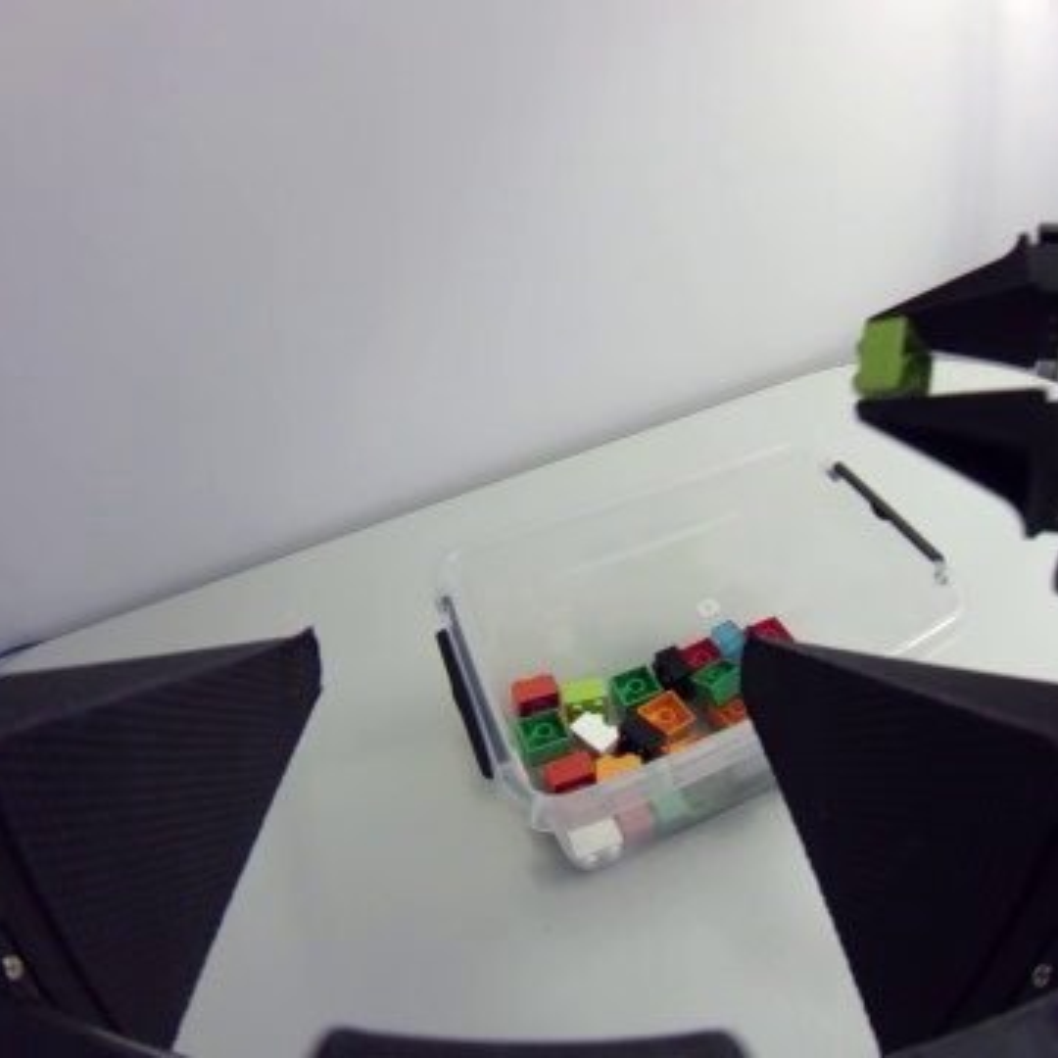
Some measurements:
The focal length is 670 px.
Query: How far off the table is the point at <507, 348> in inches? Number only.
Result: 6
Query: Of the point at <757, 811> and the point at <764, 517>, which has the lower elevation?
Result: point at <757, 811>
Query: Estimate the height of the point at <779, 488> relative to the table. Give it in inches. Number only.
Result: 6
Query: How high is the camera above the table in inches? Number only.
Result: 18
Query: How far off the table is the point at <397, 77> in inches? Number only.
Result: 17
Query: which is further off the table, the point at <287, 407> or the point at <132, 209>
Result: point at <132, 209>
